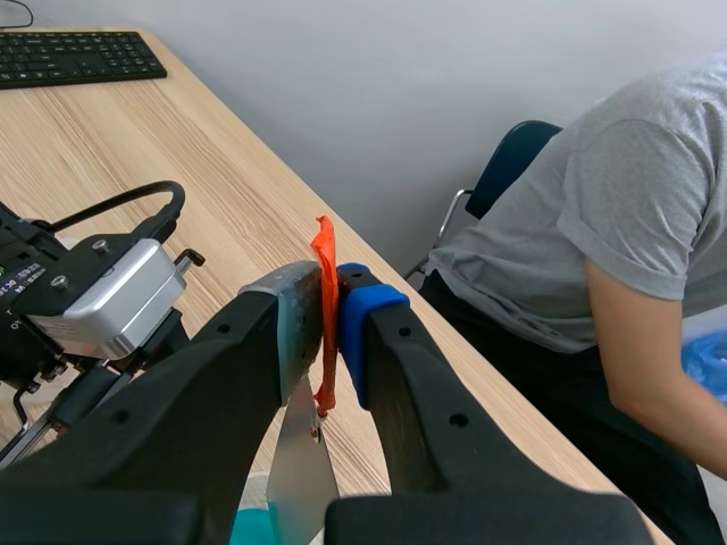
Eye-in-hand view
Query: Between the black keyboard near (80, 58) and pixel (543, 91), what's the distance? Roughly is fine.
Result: About 80 centimeters
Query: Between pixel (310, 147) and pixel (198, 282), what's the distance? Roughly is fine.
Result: About 55 centimeters
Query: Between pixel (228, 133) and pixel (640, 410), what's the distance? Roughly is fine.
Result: About 68 centimeters
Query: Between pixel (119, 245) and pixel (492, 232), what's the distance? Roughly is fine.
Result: About 69 centimeters
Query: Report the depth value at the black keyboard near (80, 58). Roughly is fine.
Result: About 64 centimeters
